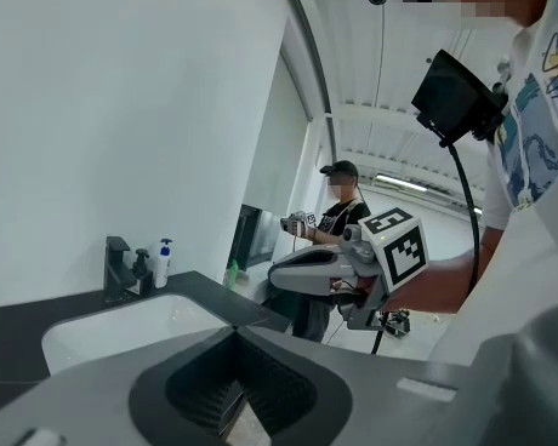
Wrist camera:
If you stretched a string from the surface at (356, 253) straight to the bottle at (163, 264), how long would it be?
The distance is about 54.2 centimeters.
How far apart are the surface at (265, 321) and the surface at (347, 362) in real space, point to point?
About 54.9 centimeters, straight-line.
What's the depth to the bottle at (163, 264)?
Around 49.5 centimeters.
